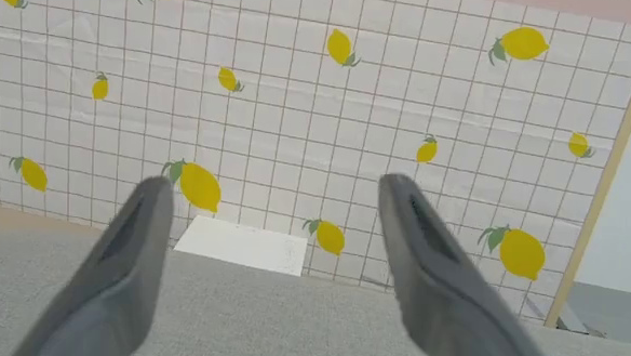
<question>Estimate how far the surface at x=600, y=261 lies from the surface at x=387, y=331 in the physical scene.
(A) 1.401 m (B) 2.089 m (C) 0.940 m (D) 0.630 m</question>
<answer>(C) 0.940 m</answer>
<question>Estimate how far the surface at x=300, y=71 lies from the surface at x=38, y=29 in the physical scene.
(A) 0.295 m (B) 0.485 m</question>
<answer>(B) 0.485 m</answer>
<question>Estimate how far the surface at x=549, y=287 lies from the surface at x=494, y=120 in the physical scene.
(A) 0.331 m (B) 0.803 m (C) 0.516 m (D) 1.249 m</question>
<answer>(A) 0.331 m</answer>
<question>So how much further back is the surface at x=13, y=99 than the surface at x=387, y=331, then?
(A) 0.803 m (B) 0.531 m (C) 0.352 m</question>
<answer>(B) 0.531 m</answer>
<question>Give the depth of the surface at x=600, y=261 relative to the camera.
(A) 0.612 m (B) 1.193 m (C) 2.323 m</question>
<answer>(B) 1.193 m</answer>
